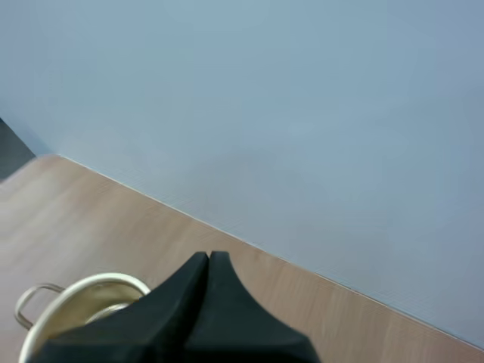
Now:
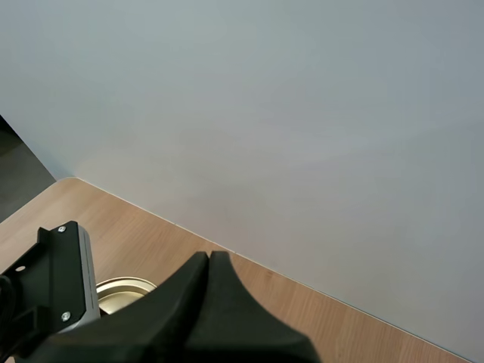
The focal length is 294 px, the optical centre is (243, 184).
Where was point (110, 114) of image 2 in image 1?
[85, 85]
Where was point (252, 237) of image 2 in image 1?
[239, 215]
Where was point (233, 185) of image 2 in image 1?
[217, 161]
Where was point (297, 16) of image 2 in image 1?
out of view
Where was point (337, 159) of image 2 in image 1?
[326, 132]
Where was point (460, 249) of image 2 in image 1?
[451, 228]
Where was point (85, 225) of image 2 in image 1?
[67, 206]
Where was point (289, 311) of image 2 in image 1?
[276, 290]
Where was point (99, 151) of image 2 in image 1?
[77, 126]
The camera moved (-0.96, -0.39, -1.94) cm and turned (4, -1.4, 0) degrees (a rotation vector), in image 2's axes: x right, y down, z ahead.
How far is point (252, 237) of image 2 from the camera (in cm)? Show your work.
Same point in image 1: (239, 215)
Lens distortion: small
Without the rotation = (239, 215) rotated by (-4, 1.4, 0) degrees = (246, 236)
Shift in x = 246 − 252 = -6 px, too small to triangulate
Depth by eye ≈ 46.4 cm
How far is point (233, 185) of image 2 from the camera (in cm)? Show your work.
Same point in image 1: (217, 161)
Lens distortion: small
Without the rotation = (217, 161) rotated by (-4, 1.4, 0) degrees = (224, 182)
Shift in x = 224 − 233 = -9 px, too small to triangulate
Depth by eye ≈ 39.1 cm
